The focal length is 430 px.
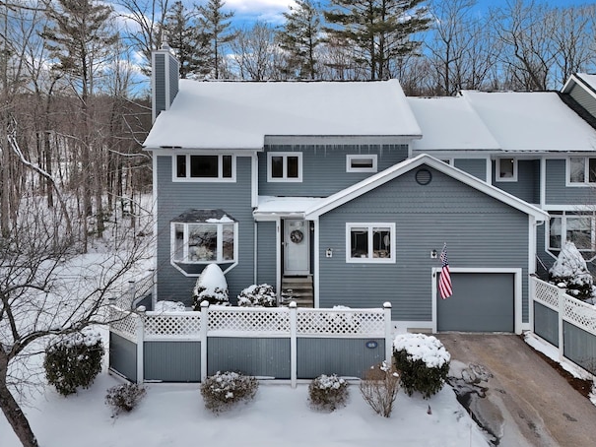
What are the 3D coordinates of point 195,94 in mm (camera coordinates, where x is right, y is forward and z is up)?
(-4176, 17344, 5278)

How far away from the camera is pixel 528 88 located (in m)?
29.9

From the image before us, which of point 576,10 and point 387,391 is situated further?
point 576,10

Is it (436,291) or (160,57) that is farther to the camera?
(160,57)

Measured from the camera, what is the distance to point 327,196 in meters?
15.4

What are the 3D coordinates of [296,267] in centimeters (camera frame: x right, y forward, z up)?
(-7, 1558, -160)

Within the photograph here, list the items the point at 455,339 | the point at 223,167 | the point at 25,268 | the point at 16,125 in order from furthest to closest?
1. the point at 16,125
2. the point at 223,167
3. the point at 455,339
4. the point at 25,268

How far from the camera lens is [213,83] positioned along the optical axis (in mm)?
18260

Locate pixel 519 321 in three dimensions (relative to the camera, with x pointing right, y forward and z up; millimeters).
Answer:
(6593, 12692, -2917)

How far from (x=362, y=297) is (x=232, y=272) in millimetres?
4590

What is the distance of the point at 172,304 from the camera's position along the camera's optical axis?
13.3 metres

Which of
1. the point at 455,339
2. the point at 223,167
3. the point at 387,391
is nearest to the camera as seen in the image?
the point at 387,391

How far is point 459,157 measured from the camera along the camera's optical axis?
1569 centimetres

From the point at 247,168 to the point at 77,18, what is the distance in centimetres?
1721

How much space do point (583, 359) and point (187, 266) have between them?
38.1 feet

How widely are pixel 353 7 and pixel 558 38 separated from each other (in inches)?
580

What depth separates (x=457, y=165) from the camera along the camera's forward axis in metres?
15.8

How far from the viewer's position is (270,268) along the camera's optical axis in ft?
48.8

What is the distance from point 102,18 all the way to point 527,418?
2779 centimetres

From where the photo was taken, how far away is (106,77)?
25890mm

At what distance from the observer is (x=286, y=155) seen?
15476mm

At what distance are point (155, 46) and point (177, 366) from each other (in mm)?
20040

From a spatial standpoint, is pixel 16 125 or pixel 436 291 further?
pixel 16 125
